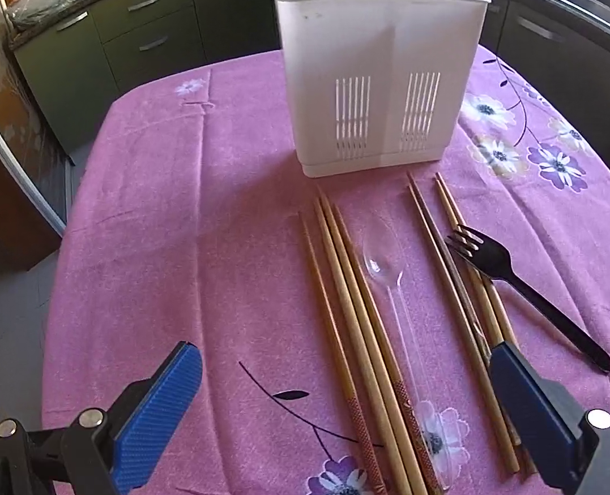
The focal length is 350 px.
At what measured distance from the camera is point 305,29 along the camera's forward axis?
17.8 centimetres

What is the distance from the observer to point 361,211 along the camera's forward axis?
27.0cm

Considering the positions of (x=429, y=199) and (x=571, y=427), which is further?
(x=429, y=199)

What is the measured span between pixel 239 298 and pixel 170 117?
0.266m

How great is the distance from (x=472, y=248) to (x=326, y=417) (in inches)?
6.05

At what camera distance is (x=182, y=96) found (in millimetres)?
406

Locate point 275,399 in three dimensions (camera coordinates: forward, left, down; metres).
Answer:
(0.197, 0.020, 0.092)

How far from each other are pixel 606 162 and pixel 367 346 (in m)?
0.751

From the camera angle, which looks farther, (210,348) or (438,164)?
(438,164)

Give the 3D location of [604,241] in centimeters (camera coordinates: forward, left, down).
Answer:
(23.0, -26.9, -0.6)

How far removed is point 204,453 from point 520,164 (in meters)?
0.360

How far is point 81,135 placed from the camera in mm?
1468

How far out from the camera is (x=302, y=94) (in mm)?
221

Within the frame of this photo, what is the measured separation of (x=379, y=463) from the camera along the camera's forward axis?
0.552 ft

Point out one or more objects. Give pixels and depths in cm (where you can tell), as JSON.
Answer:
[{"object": "white slotted utensil holder", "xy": [379, 76], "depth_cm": 21.4}, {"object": "purple flowered tablecloth", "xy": [177, 229], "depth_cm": 27.8}, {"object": "black plastic fork", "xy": [524, 291], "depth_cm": 21.0}, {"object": "clear plastic spoon", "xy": [393, 297]}]

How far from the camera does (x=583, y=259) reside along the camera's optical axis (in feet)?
0.733

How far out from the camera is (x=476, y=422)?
17.3 centimetres

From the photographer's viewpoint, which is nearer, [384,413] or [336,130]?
[384,413]
